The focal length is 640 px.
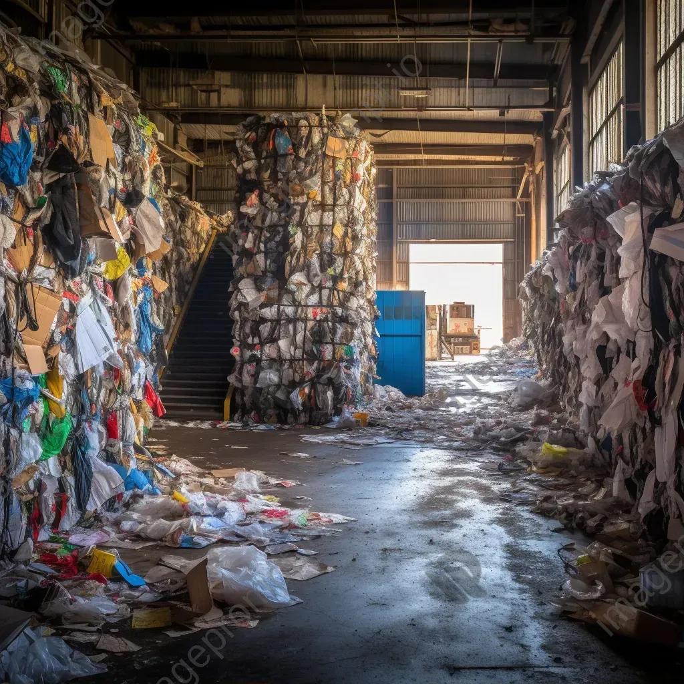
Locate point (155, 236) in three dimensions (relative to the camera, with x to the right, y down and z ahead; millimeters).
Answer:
(-1431, -814, 4949)

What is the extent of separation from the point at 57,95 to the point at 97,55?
839 centimetres

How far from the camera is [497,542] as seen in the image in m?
3.74

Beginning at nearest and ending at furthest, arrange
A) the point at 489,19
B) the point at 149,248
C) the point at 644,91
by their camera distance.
1. the point at 149,248
2. the point at 644,91
3. the point at 489,19

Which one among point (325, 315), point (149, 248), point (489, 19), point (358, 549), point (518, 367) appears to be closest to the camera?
point (358, 549)

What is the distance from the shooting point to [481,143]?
57.8 ft

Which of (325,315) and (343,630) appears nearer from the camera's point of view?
(343,630)

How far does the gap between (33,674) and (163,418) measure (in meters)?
6.38

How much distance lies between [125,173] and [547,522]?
12.6 feet

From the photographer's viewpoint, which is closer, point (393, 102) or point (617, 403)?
point (617, 403)

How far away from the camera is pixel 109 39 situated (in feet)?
34.2

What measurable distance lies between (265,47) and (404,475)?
10.2 m

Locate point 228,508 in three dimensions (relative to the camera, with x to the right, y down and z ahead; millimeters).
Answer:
(-755, 1111, 4289)

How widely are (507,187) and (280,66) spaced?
403 inches

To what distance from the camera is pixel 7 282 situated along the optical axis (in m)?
3.43

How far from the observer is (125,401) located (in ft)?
15.4

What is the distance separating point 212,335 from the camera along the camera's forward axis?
406 inches

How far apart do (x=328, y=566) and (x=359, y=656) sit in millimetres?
953

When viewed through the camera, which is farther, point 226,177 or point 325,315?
point 226,177

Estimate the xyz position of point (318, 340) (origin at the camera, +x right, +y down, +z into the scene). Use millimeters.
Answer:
(-299, -13, 8352)

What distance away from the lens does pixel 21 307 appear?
139 inches

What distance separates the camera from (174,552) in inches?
143

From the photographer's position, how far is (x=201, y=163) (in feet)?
52.2
